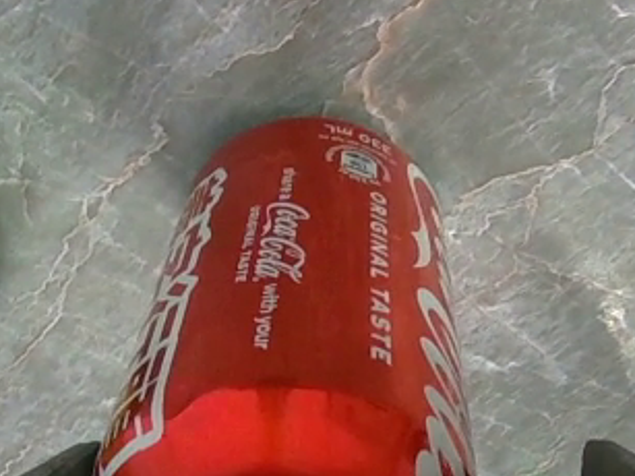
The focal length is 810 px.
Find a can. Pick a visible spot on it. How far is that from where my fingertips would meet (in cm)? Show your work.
Where the fingertips would meet: pixel (343, 451), depth: about 14.9 cm
Can: pixel (294, 385), depth: about 11.8 cm
Ahead = object depth - fingertip depth = 11.8 - 14.9 = -3.1 cm
Right of the fingertips: about -0.7 cm
Down from the fingertips: about -1.3 cm
Straight-line distance = sqrt(ahead^2 + right^2 + down^2) = sqrt((-3.1)^2 + (-0.7)^2 + (-1.3)^2) = 3.4 cm
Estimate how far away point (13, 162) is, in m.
0.201
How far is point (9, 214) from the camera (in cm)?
21.1
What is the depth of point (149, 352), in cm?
13.7
